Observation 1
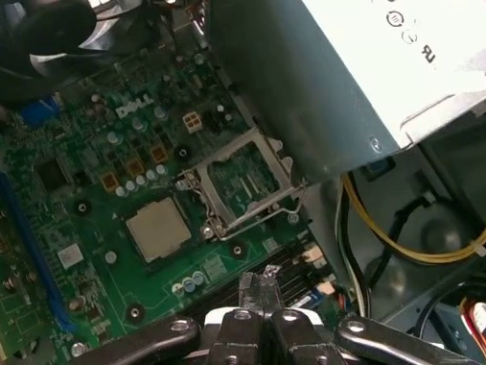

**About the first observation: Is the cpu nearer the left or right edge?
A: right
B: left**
B: left

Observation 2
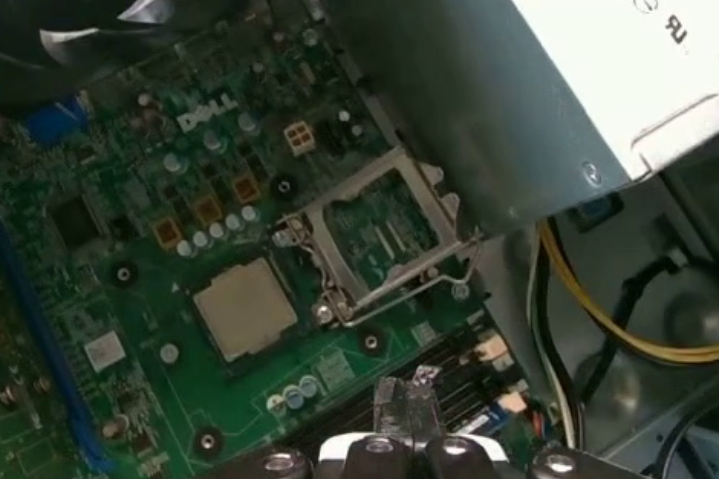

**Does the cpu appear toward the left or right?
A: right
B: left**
B: left

